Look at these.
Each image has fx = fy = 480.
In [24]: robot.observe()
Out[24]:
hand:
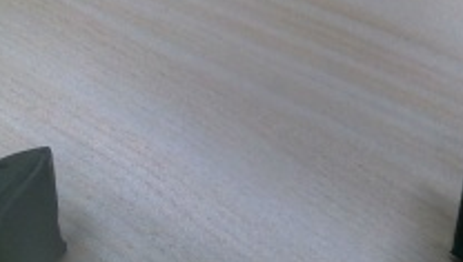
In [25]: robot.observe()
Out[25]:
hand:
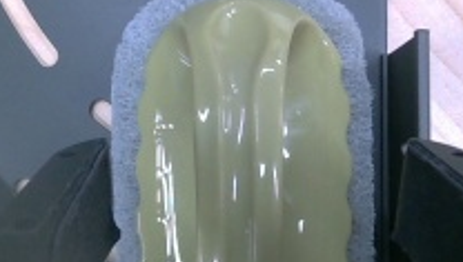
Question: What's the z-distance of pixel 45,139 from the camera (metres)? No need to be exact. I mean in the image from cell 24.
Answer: 0.11 m.

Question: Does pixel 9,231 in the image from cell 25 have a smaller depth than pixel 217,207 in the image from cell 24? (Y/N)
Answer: Y.

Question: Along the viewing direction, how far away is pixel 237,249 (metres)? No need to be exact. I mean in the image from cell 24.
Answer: 0.10 m.

